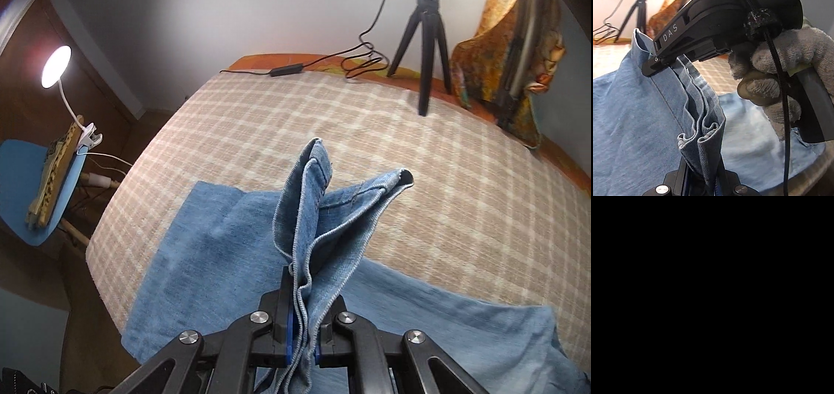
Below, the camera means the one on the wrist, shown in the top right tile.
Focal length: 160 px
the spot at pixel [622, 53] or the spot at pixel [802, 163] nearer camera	spot at pixel [802, 163]
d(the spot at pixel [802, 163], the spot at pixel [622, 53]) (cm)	64
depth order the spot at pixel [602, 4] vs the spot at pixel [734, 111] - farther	spot at pixel [602, 4]
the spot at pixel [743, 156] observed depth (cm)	25
